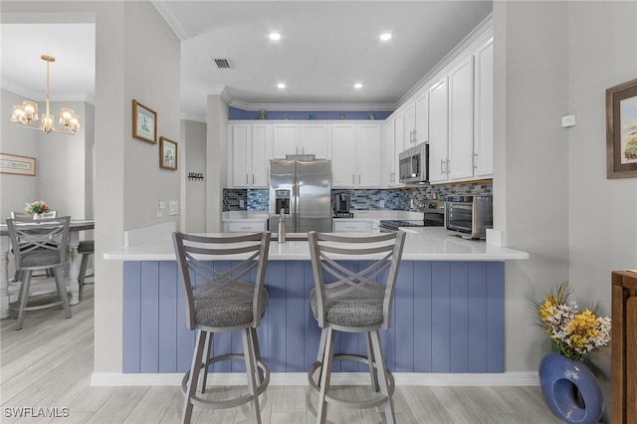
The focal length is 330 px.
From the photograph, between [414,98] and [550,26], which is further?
[414,98]

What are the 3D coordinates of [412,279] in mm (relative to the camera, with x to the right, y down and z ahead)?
(614, 439, 2162)

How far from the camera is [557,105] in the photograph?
215 cm

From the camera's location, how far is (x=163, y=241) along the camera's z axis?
96.1 inches

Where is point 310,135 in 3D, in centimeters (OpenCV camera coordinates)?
(-13, -119, 518)

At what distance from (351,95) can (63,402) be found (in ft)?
14.9

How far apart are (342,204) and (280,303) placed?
10.3 feet

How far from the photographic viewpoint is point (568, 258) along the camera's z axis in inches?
85.1

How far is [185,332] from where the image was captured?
7.08ft

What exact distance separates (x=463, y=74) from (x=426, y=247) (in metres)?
1.55

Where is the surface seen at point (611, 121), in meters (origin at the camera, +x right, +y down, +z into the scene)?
(1.63, -0.50, 1.85)

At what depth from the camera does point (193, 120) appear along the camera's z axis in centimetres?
631

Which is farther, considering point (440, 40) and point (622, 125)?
point (440, 40)

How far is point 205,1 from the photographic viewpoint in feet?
8.74

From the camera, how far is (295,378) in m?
2.15

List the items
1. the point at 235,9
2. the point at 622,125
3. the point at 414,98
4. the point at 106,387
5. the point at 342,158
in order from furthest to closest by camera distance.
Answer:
the point at 342,158 → the point at 414,98 → the point at 235,9 → the point at 106,387 → the point at 622,125

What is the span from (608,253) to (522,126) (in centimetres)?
89

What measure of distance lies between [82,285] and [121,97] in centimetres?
290

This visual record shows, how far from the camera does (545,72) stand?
2.14 metres

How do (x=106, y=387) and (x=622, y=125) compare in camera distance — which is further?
(x=106, y=387)

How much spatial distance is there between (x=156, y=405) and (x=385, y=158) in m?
4.20

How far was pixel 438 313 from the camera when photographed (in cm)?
216

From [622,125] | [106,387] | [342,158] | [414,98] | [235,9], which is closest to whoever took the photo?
[622,125]
